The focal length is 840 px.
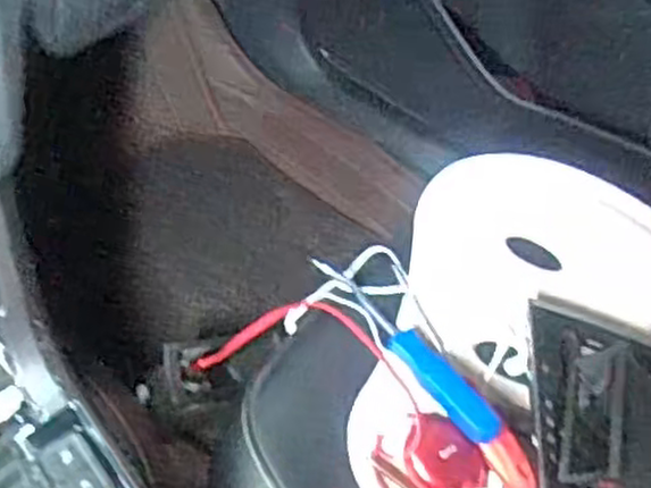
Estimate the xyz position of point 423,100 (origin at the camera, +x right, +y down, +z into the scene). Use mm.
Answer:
(119, -175, 1030)

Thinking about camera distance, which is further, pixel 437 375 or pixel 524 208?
pixel 524 208

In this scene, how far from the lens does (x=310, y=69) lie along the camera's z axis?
3.585ft

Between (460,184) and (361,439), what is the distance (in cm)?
22.6

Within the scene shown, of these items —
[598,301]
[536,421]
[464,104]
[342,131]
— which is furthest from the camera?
[342,131]

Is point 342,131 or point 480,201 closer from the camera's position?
point 480,201

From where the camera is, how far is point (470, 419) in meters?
0.60

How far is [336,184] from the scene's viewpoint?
44.62 inches

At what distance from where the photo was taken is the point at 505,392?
642 millimetres

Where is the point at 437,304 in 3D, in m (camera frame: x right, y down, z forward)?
(0.088, 0.048, 0.662)

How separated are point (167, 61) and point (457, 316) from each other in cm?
59.2

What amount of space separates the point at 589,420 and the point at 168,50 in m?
0.71

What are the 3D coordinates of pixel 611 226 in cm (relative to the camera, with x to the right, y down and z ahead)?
(24.2, -1.5, 71.6)

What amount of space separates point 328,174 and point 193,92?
0.21 meters

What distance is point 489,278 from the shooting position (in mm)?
679

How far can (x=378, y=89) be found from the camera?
1.06 meters

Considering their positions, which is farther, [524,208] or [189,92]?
[189,92]

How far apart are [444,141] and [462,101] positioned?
0.06 metres

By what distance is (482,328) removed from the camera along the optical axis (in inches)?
26.15

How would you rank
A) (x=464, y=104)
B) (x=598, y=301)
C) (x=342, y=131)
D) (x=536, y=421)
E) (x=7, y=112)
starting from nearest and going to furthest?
(x=7, y=112) → (x=536, y=421) → (x=598, y=301) → (x=464, y=104) → (x=342, y=131)

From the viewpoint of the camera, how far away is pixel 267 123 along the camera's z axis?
3.732 feet

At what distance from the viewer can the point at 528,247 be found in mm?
694

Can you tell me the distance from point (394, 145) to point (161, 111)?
305 millimetres
